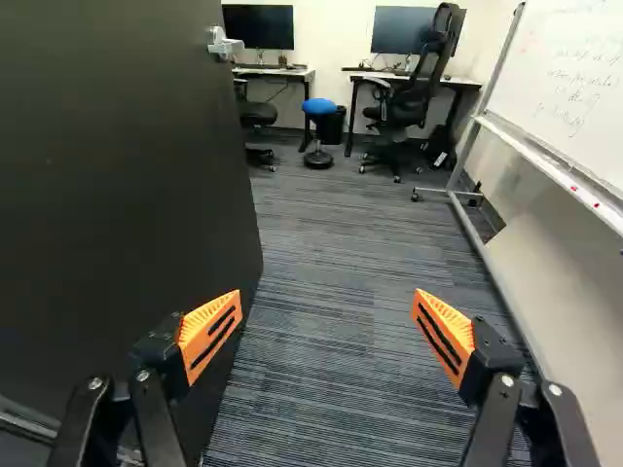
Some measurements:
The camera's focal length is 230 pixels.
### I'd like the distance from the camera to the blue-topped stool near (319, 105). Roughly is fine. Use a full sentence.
The blue-topped stool near (319, 105) is at a depth of 2.1 m.

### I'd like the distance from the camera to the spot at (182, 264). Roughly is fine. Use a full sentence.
The spot at (182, 264) is at a depth of 0.5 m.

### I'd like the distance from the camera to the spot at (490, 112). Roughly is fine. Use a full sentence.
The spot at (490, 112) is at a depth of 1.4 m.

